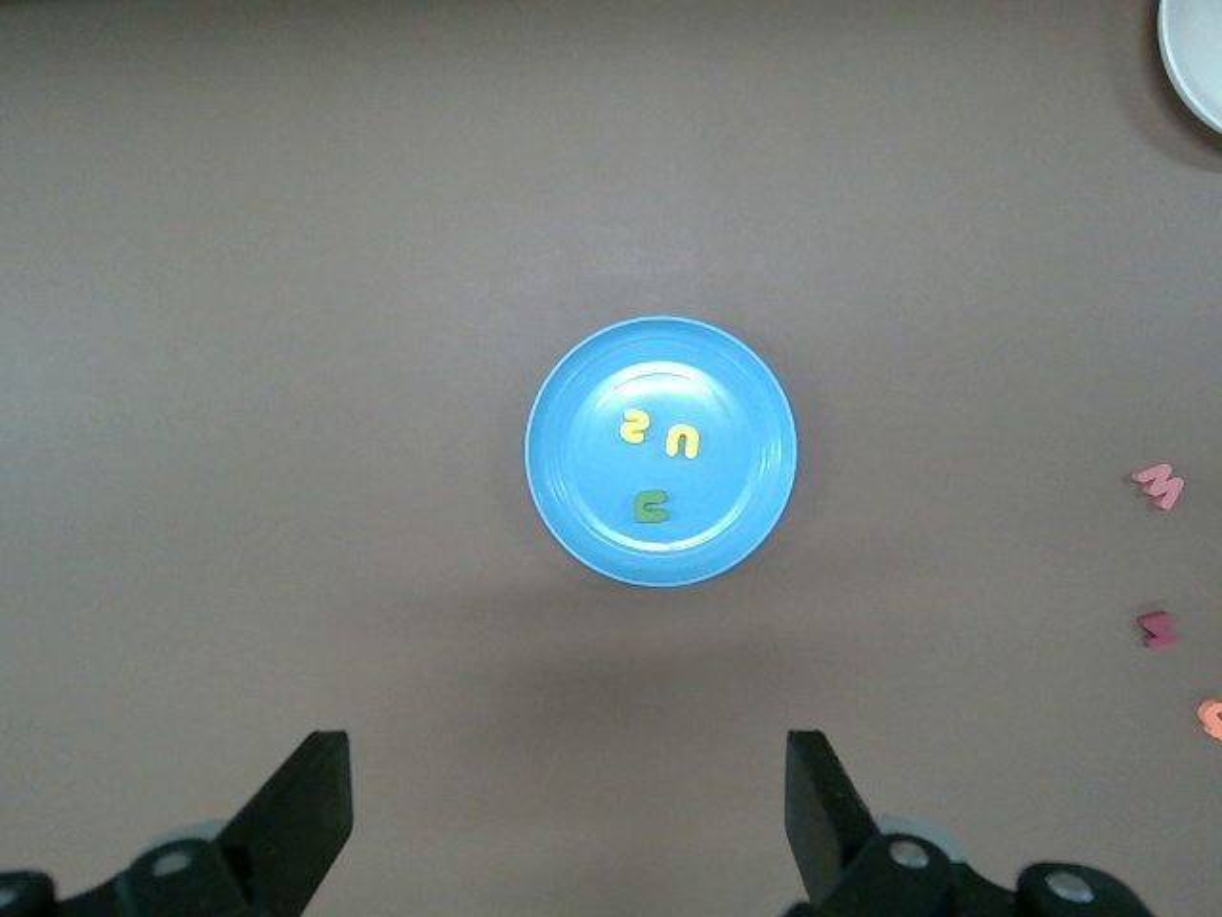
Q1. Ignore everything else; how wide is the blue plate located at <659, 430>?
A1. Maybe 19.8cm.

